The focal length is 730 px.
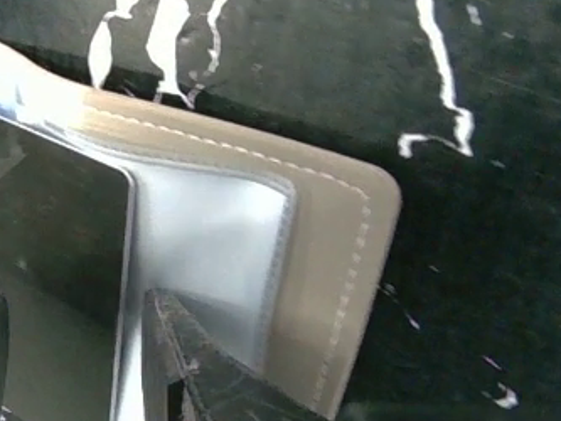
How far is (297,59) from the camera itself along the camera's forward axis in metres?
0.12

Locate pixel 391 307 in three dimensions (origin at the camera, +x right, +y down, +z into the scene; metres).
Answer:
(0.018, 0.017, 0.133)

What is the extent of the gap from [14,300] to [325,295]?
7.6 centimetres

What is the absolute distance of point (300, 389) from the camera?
14.0 centimetres

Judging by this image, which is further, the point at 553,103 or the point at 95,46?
the point at 95,46

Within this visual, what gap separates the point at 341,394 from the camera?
14.0 cm

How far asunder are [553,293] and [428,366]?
0.03m

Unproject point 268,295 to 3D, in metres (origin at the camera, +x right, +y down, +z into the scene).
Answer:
(-0.003, 0.015, 0.134)

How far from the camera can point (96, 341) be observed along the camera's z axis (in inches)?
6.13

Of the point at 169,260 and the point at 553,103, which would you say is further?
the point at 169,260

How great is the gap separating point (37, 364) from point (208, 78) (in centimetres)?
8.5

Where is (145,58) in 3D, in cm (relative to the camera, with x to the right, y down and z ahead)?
(-2.5, -2.8, 13.3)

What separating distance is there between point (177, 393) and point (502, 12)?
0.07 meters

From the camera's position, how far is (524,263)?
12.0cm

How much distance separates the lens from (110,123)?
13.5 cm

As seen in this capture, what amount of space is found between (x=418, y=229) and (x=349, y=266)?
0.49 inches

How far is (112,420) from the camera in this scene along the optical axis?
16.5cm

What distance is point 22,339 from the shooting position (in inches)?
6.59

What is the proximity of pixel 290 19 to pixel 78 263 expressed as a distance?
0.218 ft

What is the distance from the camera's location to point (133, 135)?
0.13 metres

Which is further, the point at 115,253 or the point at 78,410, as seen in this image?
the point at 78,410

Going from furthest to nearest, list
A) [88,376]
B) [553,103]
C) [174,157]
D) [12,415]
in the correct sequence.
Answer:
[12,415], [88,376], [174,157], [553,103]

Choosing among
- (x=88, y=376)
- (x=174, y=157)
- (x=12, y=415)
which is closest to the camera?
(x=174, y=157)
